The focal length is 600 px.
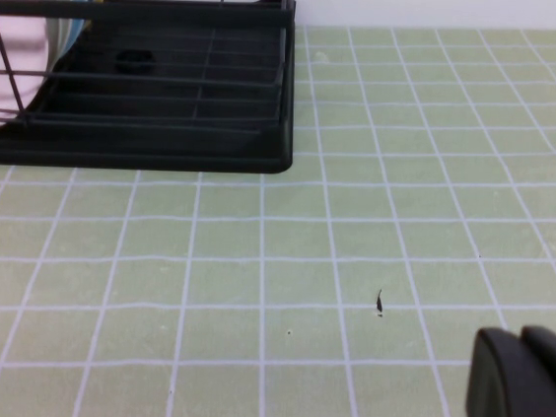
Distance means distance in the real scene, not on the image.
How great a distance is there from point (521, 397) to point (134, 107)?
412 mm

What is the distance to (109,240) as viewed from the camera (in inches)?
15.00

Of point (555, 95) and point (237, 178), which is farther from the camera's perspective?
point (555, 95)

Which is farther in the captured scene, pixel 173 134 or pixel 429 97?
pixel 429 97

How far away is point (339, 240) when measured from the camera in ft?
1.292

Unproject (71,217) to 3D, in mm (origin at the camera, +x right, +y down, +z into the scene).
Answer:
(-135, 6, 393)

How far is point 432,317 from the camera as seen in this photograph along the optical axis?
354mm

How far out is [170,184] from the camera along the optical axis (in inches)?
16.60

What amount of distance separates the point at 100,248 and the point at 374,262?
173 mm

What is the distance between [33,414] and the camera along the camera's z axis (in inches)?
11.69

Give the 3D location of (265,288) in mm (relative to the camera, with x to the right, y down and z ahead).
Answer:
(-7, 48, 361)

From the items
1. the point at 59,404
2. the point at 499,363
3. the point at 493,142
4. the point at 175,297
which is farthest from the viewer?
the point at 493,142

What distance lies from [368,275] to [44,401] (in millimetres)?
195

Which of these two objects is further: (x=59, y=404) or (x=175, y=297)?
(x=175, y=297)

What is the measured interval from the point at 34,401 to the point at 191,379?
7.8 centimetres

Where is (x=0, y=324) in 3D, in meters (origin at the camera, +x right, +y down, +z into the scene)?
(-0.153, 0.064, 0.332)

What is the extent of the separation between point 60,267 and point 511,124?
1.211ft

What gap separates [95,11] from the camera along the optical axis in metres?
0.363

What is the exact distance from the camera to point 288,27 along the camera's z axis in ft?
1.231

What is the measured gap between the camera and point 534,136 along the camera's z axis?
0.492 meters

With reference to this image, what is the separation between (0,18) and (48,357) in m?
0.253

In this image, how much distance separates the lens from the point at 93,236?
38.2 centimetres

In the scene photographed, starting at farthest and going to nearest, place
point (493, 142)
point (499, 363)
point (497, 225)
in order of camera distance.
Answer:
point (493, 142) → point (497, 225) → point (499, 363)
